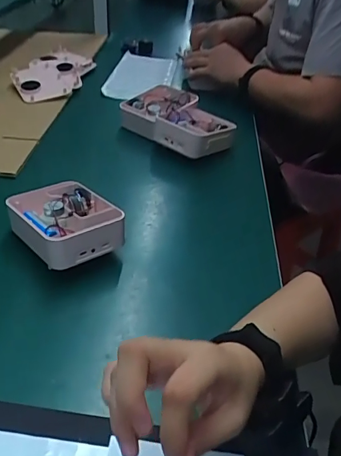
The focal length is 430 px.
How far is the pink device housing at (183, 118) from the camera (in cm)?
77.8
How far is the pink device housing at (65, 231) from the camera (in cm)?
52.2
